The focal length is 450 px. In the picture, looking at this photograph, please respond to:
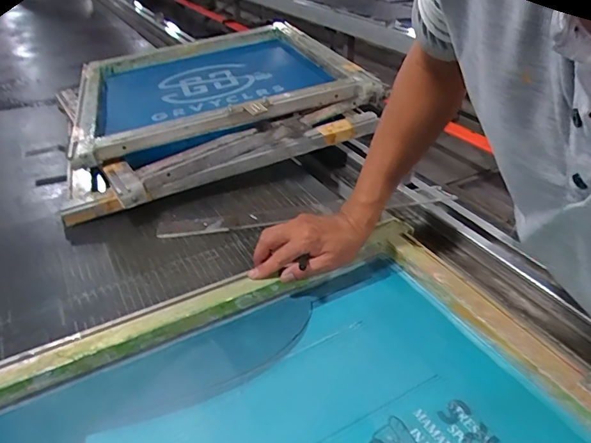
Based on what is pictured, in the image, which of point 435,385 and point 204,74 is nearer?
point 435,385

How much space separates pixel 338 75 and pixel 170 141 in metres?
0.339

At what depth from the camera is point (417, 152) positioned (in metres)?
0.565

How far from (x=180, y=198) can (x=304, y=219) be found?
0.905ft

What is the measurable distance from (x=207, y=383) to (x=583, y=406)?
37.4cm

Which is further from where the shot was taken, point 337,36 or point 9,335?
point 337,36

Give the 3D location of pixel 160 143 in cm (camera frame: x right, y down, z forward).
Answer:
(-23.0, -13.3, 76.7)

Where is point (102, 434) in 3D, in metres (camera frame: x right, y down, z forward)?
(-0.190, 0.208, 0.441)

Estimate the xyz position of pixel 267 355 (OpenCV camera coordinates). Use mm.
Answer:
(-32, 152, 510)

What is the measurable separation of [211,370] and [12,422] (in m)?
0.203

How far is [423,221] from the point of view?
701mm

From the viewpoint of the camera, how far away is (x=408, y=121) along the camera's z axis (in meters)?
0.549

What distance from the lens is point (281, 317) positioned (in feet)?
1.809

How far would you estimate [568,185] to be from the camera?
1.018 ft

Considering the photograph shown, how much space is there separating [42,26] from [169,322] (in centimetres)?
136.4

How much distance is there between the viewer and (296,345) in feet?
1.703

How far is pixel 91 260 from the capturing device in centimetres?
64.2

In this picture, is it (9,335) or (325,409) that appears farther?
(9,335)

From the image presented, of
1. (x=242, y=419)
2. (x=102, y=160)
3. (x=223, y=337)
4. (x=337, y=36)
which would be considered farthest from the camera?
(x=337, y=36)

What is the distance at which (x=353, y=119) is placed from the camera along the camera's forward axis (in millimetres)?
818

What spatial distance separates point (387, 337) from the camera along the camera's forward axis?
528 millimetres

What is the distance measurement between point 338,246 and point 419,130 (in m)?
0.175

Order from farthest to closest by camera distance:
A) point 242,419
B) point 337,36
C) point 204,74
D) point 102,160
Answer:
point 337,36, point 204,74, point 102,160, point 242,419
